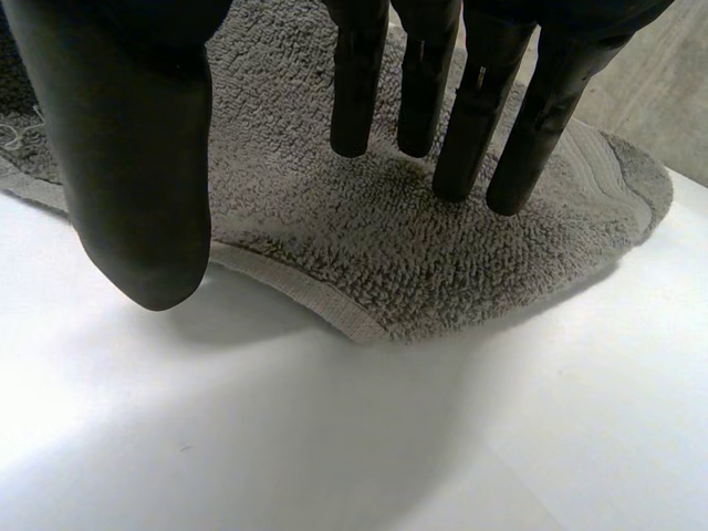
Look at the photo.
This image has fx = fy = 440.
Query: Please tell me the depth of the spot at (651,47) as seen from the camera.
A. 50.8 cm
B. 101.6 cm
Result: A.
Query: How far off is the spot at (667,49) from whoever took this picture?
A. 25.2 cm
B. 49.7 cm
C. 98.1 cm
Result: B.
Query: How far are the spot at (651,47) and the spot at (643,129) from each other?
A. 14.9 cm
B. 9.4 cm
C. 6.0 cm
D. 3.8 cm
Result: B.
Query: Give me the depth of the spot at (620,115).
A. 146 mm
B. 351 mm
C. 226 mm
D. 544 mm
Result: D.
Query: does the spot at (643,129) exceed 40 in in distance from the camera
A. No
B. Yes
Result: A.
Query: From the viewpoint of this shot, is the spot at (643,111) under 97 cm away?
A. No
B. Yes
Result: B.
